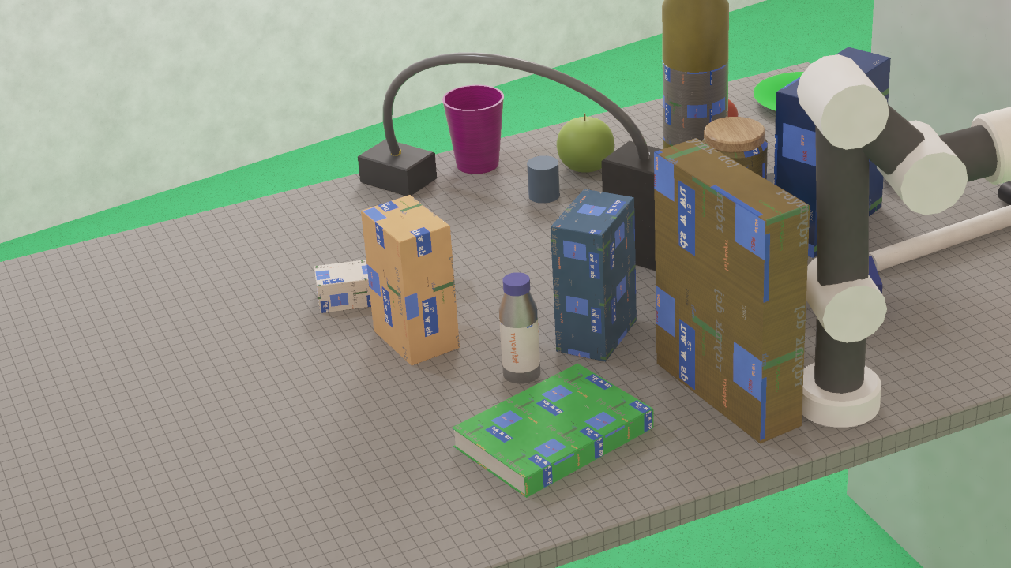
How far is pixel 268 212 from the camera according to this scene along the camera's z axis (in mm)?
2406

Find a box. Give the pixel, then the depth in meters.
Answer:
(411,278), 2.007 meters

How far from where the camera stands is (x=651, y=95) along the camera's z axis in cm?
474.6

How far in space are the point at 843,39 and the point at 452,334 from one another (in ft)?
10.432

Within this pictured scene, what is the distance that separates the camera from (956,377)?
6.501ft

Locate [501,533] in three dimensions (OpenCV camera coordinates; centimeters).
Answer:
(-0.4, 25.1, 178.8)

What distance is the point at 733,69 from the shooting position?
486.6 cm

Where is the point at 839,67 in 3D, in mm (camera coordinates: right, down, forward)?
(327, -213, 1746)

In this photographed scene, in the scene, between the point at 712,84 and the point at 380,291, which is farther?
the point at 712,84

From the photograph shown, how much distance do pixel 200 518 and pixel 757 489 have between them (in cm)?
57.7

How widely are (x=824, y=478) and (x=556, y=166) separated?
1.168 metres

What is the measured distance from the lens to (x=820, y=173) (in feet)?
5.859

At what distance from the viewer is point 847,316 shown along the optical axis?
1843mm

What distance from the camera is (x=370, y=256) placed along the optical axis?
2064 mm

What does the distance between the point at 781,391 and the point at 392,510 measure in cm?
42.6

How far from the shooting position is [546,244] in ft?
7.508

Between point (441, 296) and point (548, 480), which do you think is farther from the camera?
point (441, 296)

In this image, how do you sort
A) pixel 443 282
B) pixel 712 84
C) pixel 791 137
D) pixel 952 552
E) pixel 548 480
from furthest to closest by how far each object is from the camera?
pixel 952 552
pixel 712 84
pixel 791 137
pixel 443 282
pixel 548 480
